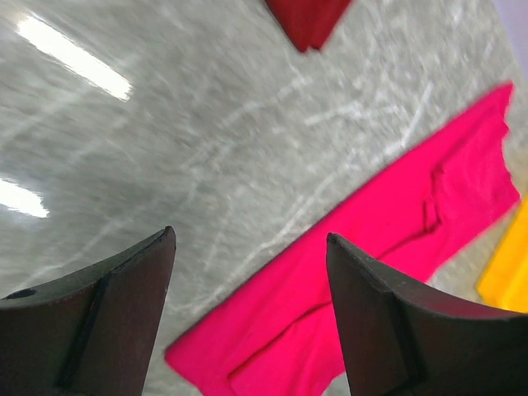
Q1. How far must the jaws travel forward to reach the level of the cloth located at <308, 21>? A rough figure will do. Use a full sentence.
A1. Moving straight along its axis, the tool tip reaches the level of the cloth located at <308, 21> after 26 cm.

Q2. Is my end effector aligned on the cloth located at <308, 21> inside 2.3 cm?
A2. nope

